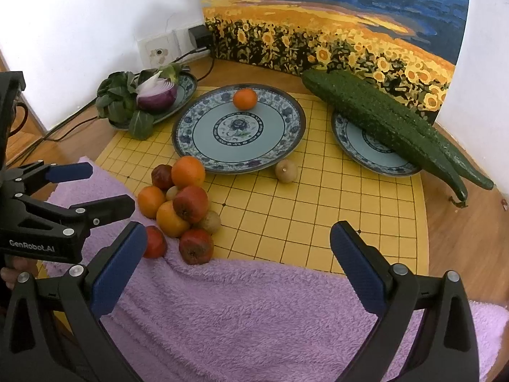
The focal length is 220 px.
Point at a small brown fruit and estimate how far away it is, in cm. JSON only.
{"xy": [285, 171], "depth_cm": 22.5}
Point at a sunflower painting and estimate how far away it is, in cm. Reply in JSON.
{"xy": [329, 7], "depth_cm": 26.1}
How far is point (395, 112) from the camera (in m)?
0.225
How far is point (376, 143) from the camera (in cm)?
25.0
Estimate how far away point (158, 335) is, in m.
0.133
